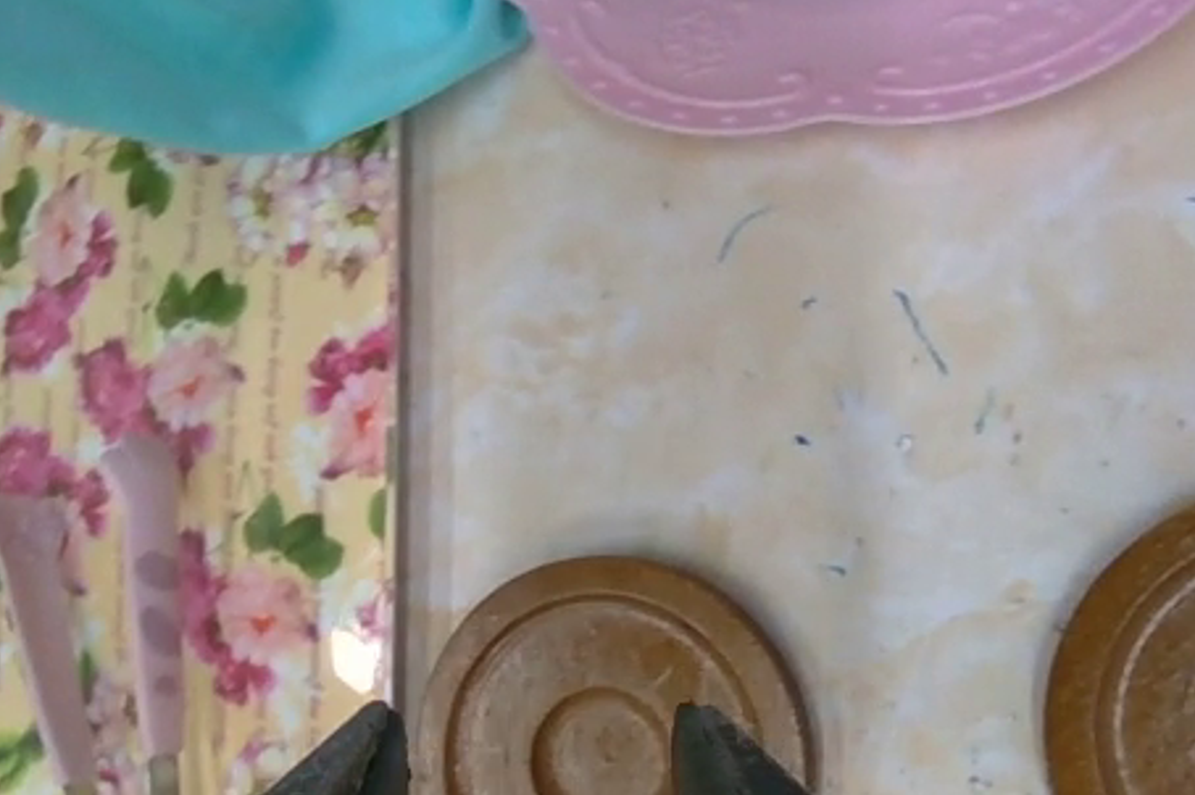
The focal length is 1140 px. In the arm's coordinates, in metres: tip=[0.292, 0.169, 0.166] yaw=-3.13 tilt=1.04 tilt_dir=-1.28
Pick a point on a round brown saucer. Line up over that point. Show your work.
Round brown saucer: at (601, 643)
Spot straight below the gripper: (804, 711)
Offset right in the image: about -0.052 m
Offset up in the image: about 0.018 m
Image right, in the arm's axes = (cos(yaw), sin(yaw)) = (cos(-3.13), sin(-3.13)) = (-1.000, -0.012)
Image up, in the arm's axes = (-sin(yaw), cos(yaw)) = (0.012, -1.000)
Move = offset right * image right + offset up * image up = -0.052 * (-1.000, -0.012) + 0.018 * (0.012, -1.000) = (0.052, -0.017) m
Goal = tip + move = (0.292, 0.169) + (0.052, -0.017) = (0.344, 0.152) m
Distance to move = sqrt(0.052^2 + (-0.017)^2) = 0.055 m
Lined up before moving (within 0.02 m)? 0.055 >= 0.02, so no
